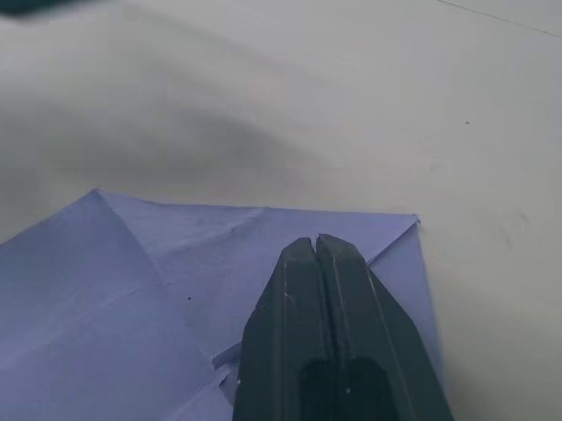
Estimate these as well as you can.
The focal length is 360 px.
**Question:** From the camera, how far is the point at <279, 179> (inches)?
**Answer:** Approximately 5.0 in.

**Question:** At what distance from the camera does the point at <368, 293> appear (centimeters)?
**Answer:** Approximately 6.6 cm.

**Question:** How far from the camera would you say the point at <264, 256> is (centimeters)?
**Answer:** Approximately 10.5 cm.

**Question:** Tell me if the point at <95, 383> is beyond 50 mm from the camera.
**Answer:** Yep.

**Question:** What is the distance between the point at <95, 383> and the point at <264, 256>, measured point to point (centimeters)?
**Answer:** Approximately 5.4 cm.

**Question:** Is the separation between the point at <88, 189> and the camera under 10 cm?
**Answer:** Nope.

